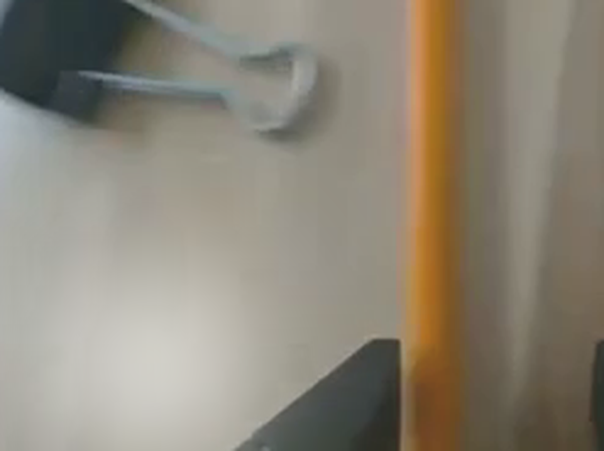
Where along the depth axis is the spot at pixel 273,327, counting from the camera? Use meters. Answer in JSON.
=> {"answer_m": 0.127}
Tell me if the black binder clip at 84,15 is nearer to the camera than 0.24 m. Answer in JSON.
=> {"answer": true}
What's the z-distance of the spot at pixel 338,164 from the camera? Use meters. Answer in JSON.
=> {"answer_m": 0.129}
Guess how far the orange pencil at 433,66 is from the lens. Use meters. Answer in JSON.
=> {"answer_m": 0.121}
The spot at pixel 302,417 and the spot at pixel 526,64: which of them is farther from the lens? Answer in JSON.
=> {"answer": "spot at pixel 526,64"}
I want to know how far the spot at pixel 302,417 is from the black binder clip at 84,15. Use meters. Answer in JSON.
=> {"answer_m": 0.091}
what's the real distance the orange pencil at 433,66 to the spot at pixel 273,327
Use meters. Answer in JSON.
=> {"answer_m": 0.048}
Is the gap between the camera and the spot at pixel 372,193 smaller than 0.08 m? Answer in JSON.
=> {"answer": false}
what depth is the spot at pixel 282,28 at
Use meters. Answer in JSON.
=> {"answer_m": 0.138}
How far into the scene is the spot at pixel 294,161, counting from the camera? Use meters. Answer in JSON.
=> {"answer_m": 0.132}
